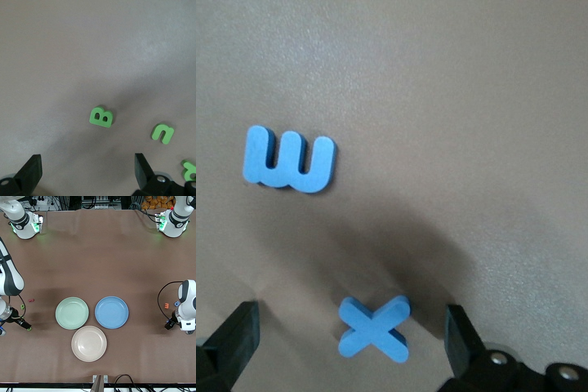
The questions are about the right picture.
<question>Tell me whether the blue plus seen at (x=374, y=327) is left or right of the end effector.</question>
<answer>right</answer>
